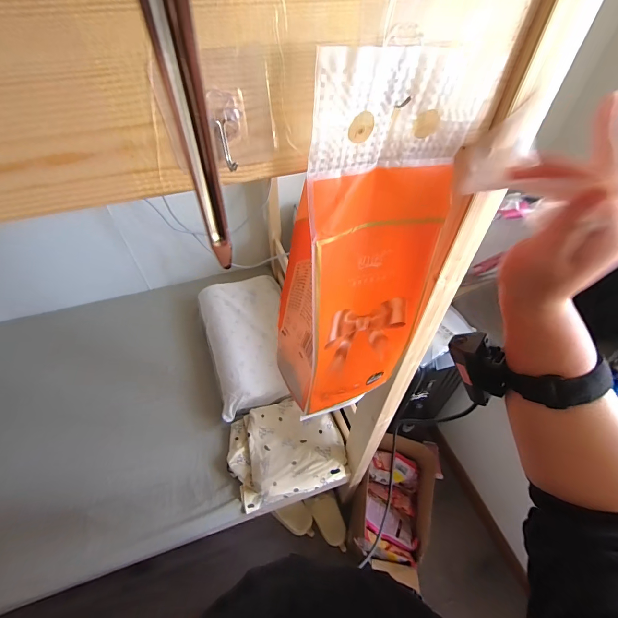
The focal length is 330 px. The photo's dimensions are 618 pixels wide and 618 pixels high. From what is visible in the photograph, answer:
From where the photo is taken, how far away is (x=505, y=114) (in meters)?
0.222

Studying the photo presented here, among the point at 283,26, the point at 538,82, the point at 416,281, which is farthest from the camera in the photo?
the point at 416,281

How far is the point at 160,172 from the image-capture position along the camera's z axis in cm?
18.1

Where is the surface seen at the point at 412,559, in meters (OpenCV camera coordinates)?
(0.290, 0.699, 0.909)

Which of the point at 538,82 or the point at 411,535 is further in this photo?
the point at 411,535

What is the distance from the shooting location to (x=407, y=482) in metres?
1.116

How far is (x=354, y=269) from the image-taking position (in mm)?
264

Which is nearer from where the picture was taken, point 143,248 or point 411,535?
point 411,535

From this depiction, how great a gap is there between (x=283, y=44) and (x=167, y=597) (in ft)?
4.721

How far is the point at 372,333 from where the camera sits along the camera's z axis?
320 millimetres

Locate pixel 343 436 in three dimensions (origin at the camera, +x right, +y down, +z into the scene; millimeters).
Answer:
(97, 354, 907)

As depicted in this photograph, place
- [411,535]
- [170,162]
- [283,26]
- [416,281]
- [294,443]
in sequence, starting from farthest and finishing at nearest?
1. [411,535]
2. [294,443]
3. [416,281]
4. [170,162]
5. [283,26]

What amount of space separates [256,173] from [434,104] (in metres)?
0.116

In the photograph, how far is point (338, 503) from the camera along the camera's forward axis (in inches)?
44.47

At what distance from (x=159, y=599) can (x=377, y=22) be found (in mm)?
1465

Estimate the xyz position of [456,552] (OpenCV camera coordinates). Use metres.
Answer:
(0.489, 0.808, 1.082)

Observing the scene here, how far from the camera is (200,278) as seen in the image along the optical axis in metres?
1.414

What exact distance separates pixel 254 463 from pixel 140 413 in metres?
0.383

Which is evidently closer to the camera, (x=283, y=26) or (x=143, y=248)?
(x=283, y=26)

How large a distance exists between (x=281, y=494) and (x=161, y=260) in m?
0.949

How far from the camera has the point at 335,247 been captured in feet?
0.783

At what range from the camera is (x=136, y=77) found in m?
0.148

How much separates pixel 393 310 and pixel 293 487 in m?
0.681
